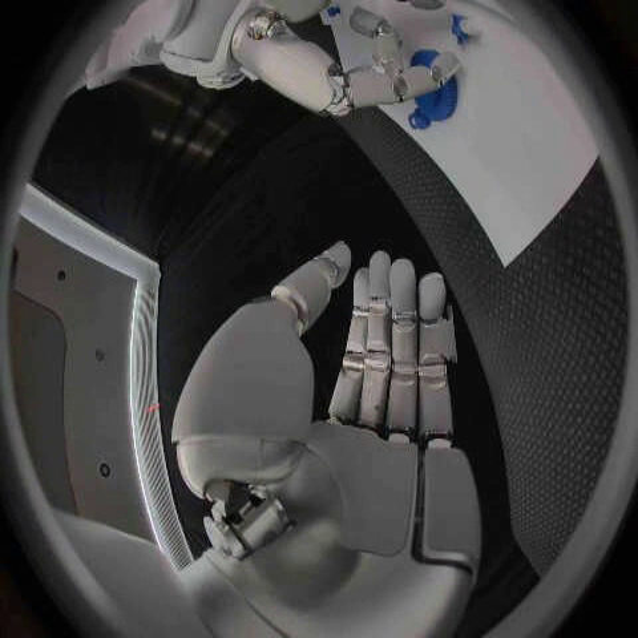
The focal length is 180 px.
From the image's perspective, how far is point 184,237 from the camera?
1.376 metres

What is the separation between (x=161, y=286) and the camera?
1.482 m

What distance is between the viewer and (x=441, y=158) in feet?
0.506
